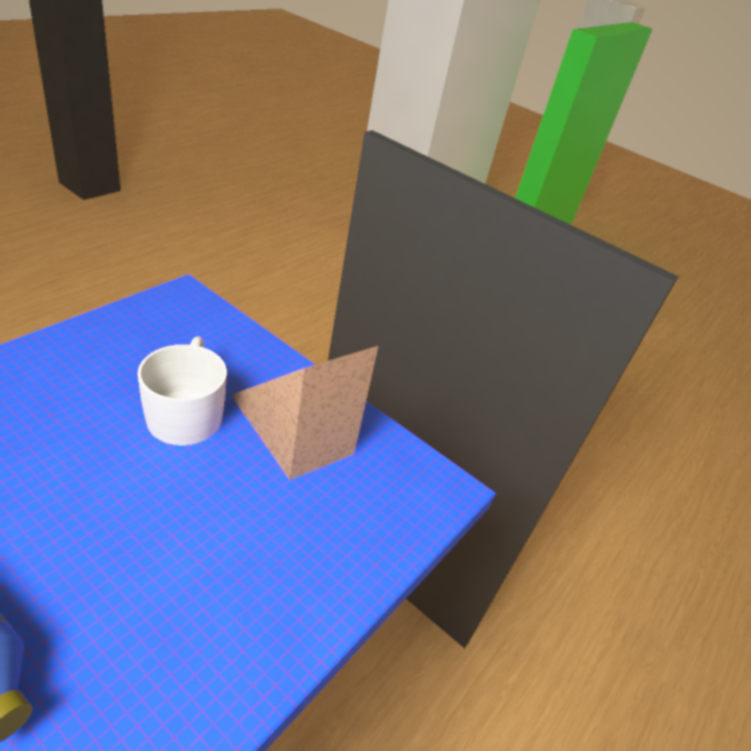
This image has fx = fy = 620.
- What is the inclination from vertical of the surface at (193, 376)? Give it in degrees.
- 4°
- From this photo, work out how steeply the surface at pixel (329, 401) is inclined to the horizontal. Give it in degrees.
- 90°
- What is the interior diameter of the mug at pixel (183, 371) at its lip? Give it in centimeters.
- 7.8 centimeters
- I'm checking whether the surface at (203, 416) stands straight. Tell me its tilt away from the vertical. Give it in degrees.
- 3°
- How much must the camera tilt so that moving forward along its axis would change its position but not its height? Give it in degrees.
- 40°
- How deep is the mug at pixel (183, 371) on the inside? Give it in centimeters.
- 6.0 centimeters
